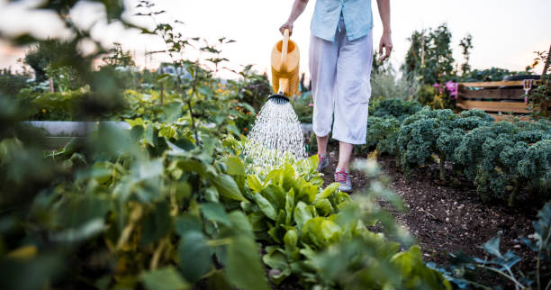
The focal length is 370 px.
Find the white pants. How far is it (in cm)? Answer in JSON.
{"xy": [341, 86], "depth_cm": 216.5}
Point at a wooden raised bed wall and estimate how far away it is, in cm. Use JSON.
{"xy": [497, 99], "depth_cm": 385.5}
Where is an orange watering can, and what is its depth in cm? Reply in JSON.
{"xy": [285, 67], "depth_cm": 213.8}
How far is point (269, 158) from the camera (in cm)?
217.8
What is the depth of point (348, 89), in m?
2.14
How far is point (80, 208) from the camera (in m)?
0.77
